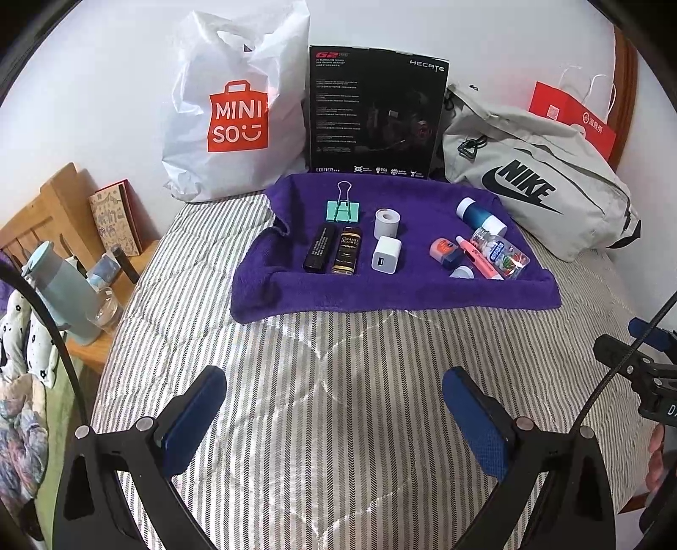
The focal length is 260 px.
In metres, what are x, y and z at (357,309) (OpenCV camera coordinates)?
(0.022, 0.014, 0.247)

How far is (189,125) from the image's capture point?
0.272m

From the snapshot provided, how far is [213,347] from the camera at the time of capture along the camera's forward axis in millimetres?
225

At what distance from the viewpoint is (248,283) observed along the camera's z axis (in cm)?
21.9

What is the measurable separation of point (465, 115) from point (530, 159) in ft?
0.409

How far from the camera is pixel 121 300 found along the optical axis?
47.0 centimetres

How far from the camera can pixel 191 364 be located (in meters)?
0.212

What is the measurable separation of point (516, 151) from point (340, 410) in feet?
1.457

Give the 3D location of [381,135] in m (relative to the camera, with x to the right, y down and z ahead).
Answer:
(0.075, -0.252, 0.354)

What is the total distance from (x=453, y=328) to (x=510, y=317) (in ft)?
0.267

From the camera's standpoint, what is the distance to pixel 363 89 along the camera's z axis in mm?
294

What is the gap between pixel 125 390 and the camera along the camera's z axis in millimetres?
186

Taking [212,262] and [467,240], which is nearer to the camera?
[212,262]

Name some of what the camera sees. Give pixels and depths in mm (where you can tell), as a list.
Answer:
- white Miniso bag [237, 110]: 255 mm
- dark bottle [347, 254]: 279 mm
- pale blue bottle [63, 291]
- green binder clip [342, 209]: 325 mm
- orange-blue tin [444, 251]: 275 mm
- grey Nike bag [528, 181]: 289 mm

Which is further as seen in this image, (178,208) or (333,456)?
(178,208)

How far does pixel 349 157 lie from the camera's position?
387mm

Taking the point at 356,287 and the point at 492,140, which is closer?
the point at 356,287

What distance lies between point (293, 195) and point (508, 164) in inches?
13.22
